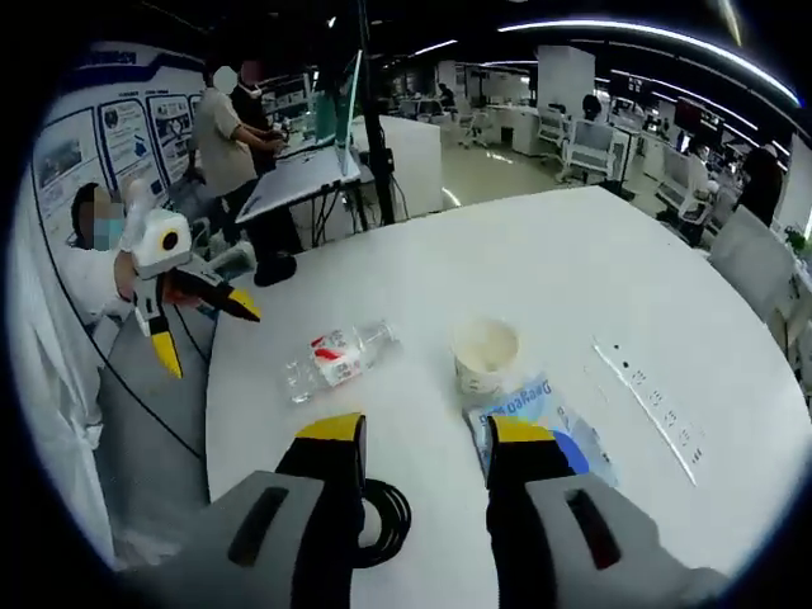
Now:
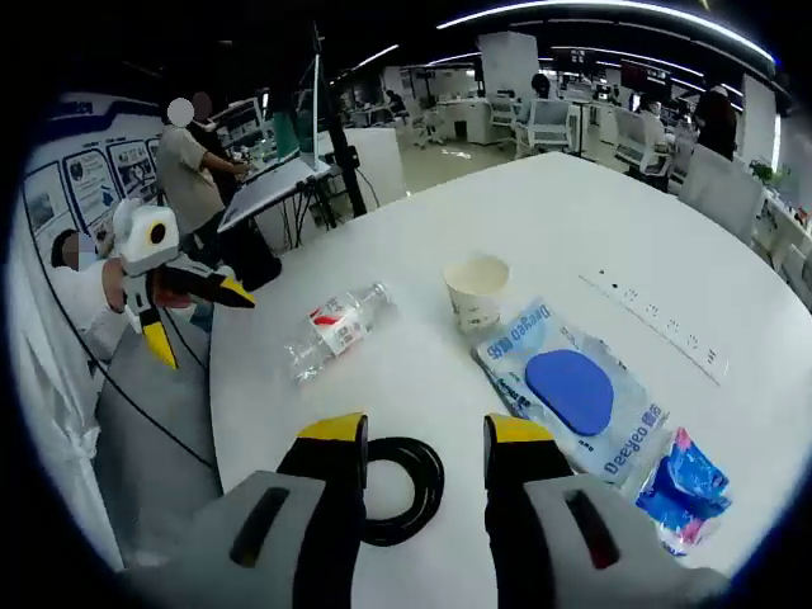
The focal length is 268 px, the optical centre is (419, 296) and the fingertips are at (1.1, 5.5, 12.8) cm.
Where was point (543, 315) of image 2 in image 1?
[544, 391]
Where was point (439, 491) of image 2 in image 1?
[403, 534]
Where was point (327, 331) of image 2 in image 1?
[326, 365]
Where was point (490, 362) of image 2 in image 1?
[479, 429]
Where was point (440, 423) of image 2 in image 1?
[420, 472]
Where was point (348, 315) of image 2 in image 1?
[349, 353]
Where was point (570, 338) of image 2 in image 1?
[564, 419]
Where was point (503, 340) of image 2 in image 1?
[497, 410]
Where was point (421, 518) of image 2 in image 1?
[385, 553]
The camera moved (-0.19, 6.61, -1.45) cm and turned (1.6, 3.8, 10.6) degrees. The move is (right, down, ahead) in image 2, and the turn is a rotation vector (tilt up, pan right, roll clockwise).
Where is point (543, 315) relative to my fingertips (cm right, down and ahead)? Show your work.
In image 1: (544, 391)
Lens distortion: too large to triangulate
Depth by eye: about 28.4 cm
Right of the camera: about 14.2 cm
Down from the camera: about 2.2 cm
From the fingertips = (right, down, depth) - fingertips = (14.2, 2.2, 28.4) - (1.1, 5.5, 12.8) = (13.1, -3.3, 15.6) cm
Between the fingers? no
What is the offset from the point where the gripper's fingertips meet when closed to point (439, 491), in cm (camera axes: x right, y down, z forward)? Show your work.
In image 1: (403, 534)
Lens distortion: too large to triangulate
Depth by eye: about 18.5 cm
Right of the camera: about 1.7 cm
Down from the camera: about 16.8 cm
From the fingertips = (right, down, depth) - fingertips = (1.7, 16.8, 18.5) - (1.1, 5.5, 12.8) = (0.6, 11.3, 5.7) cm
Between the fingers? no
